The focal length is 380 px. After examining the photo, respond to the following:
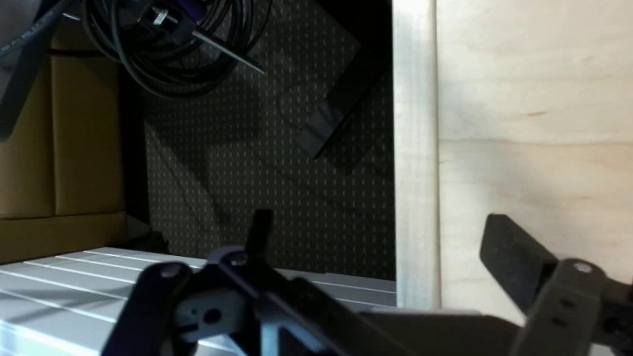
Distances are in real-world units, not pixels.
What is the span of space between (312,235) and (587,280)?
0.908 m

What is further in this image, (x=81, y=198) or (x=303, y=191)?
(x=81, y=198)

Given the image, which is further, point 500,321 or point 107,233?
point 107,233

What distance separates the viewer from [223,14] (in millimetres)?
397

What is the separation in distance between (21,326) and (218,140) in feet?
2.348

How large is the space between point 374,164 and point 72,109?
3.068 ft

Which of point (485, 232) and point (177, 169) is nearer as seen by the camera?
point (485, 232)

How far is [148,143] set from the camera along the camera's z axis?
1.300m

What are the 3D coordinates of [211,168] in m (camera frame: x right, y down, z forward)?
(-0.324, -0.030, 1.171)

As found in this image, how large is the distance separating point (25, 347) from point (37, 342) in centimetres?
2.9

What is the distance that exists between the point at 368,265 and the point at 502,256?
81.1cm

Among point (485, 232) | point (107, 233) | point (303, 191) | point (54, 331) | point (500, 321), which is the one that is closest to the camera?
point (500, 321)

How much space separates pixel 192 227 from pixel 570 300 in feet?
3.984

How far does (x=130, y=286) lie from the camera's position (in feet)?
2.343

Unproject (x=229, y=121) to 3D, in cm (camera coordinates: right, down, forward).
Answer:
(-25.9, -16.6, 113.4)

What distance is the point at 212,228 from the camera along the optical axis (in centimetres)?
117.2

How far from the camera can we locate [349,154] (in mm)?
955

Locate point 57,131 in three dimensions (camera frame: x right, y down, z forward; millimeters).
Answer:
(-764, -136, 1119)

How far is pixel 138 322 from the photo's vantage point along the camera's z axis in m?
0.087

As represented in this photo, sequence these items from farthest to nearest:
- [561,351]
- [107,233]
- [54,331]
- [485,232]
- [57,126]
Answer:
[107,233]
[57,126]
[54,331]
[485,232]
[561,351]

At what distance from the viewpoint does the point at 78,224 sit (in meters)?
1.146

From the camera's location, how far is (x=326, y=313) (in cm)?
8.6

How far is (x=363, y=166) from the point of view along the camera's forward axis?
0.938 meters
